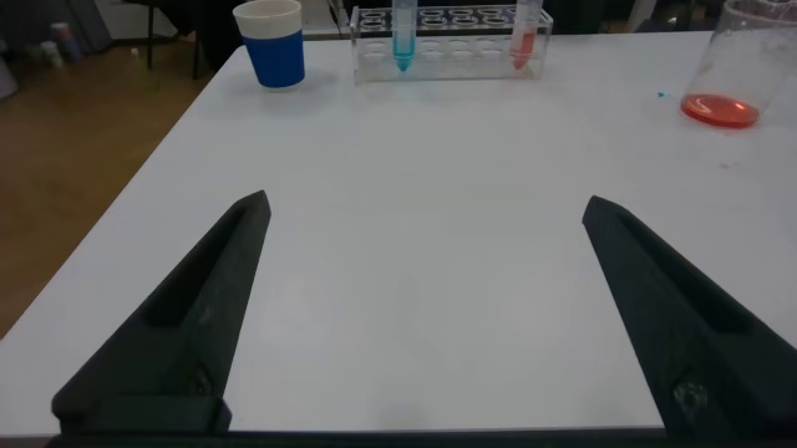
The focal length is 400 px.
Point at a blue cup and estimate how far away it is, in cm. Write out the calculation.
Position in the image: (267, 18)
Edge pixels: (247, 46), (302, 43)
Apparent size = sqrt((302 - 247)^2 + (46 - 43)^2) = 55 px
Physical size ≈ 6.2 cm
Distance from the camera = focal length * physical size / apparent size = 400 * 6.2 / 55 = 45.1 cm
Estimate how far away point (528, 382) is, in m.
0.226
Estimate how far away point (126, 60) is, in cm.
252.6
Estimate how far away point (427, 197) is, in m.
0.346
